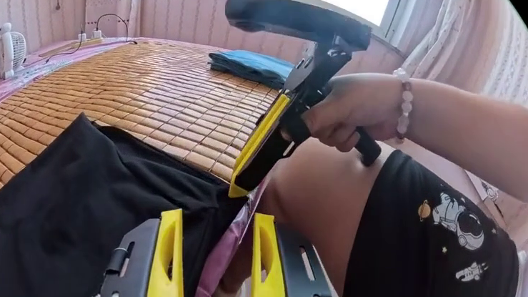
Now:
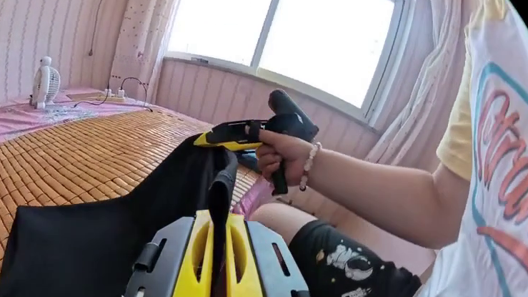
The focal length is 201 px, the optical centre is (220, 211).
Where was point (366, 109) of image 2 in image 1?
[386, 29]
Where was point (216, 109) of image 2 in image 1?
[212, 29]
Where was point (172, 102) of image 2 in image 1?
[159, 31]
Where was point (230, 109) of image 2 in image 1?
[229, 28]
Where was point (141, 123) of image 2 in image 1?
[124, 56]
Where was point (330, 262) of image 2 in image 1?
[438, 220]
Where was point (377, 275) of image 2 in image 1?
[489, 244]
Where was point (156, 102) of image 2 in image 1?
[140, 34]
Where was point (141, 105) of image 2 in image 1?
[123, 40]
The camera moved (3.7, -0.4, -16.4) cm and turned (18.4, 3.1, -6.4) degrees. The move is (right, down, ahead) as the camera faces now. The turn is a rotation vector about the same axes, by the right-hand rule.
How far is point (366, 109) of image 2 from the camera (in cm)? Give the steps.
Match in image 1: (386, 29)
Lens distortion: too large to triangulate
Estimated depth ~ 153.4 cm
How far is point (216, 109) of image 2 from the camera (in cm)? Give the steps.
Match in image 1: (212, 29)
Lens distortion: too large to triangulate
Estimated depth ~ 198.9 cm
